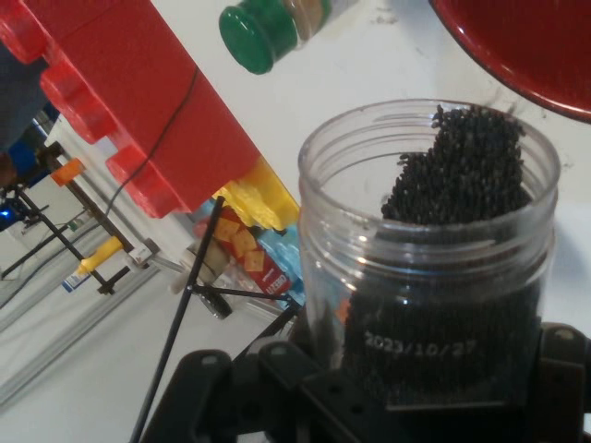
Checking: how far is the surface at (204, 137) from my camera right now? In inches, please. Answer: Looks like 33.7 in.
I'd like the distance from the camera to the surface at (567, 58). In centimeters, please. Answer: Estimated at 21.8 cm.
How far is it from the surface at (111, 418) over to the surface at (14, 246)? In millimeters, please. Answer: That's roughly 1912 mm.
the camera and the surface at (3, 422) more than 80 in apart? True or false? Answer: True.
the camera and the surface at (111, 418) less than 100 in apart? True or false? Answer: True.
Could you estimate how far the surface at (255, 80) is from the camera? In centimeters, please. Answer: Roughly 52.7 cm from the viewpoint.
